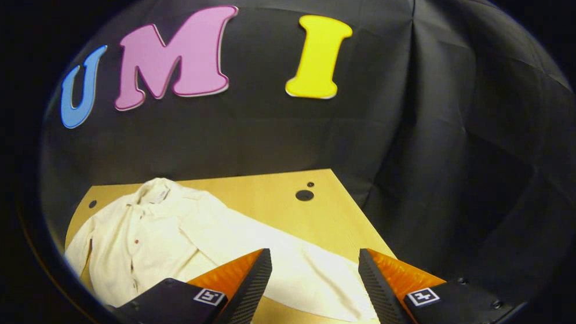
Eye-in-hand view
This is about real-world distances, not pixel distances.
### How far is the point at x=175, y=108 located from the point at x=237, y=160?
28.2 centimeters.

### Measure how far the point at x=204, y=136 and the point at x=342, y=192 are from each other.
47.2 centimeters.

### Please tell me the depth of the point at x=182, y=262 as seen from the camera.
28.2 centimeters.

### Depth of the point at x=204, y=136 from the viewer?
51.9 centimeters.

